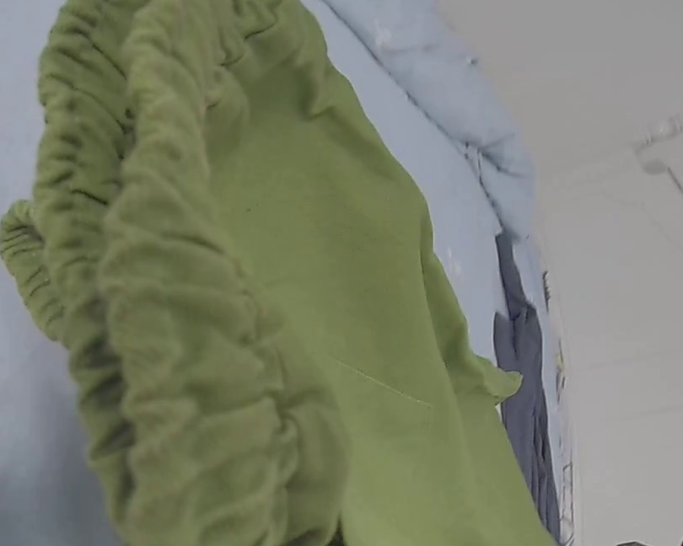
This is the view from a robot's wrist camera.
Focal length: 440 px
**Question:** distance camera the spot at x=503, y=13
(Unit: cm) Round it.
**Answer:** approx. 143 cm

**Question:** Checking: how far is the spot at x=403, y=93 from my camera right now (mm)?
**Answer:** approx. 590 mm

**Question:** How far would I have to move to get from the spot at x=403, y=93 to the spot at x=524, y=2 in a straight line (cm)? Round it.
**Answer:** approx. 118 cm

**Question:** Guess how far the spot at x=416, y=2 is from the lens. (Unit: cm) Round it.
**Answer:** approx. 61 cm

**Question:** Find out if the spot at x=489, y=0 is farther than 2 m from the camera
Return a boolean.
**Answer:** false

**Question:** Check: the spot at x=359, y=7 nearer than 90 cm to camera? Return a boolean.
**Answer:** true

